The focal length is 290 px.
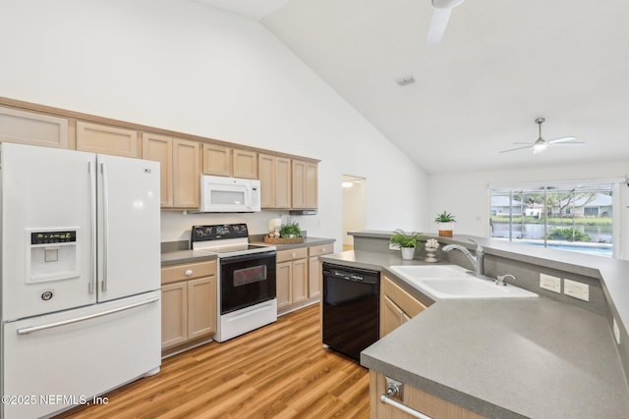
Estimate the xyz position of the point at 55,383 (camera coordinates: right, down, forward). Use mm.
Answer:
(-1642, 1103, 1854)

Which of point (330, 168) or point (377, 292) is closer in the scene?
point (377, 292)

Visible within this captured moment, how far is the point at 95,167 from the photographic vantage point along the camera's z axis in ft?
6.73

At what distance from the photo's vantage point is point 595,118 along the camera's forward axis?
14.7ft

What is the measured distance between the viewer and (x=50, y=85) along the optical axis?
248cm

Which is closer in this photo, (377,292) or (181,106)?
(377,292)

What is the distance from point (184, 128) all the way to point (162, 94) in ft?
1.28

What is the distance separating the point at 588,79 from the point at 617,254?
14.1 feet

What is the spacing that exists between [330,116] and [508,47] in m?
2.67

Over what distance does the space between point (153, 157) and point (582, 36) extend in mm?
4721

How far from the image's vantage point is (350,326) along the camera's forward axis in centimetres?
250

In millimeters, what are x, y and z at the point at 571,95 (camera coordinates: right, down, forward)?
(3590, -1593, 4086)

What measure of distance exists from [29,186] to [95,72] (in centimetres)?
151

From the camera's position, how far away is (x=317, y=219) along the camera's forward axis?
489cm

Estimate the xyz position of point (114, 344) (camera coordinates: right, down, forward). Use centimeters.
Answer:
(-144, 98, 211)

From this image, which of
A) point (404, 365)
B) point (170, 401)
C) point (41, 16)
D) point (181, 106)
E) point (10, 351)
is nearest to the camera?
point (404, 365)

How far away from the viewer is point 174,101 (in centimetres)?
326

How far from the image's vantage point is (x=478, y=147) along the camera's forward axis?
242 inches

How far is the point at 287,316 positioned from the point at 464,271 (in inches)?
91.0

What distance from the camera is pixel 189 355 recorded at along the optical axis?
2.70 meters

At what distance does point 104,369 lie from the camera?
2.06 metres

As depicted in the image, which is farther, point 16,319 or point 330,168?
point 330,168

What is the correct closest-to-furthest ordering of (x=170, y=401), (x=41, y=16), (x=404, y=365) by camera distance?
(x=404, y=365) < (x=170, y=401) < (x=41, y=16)
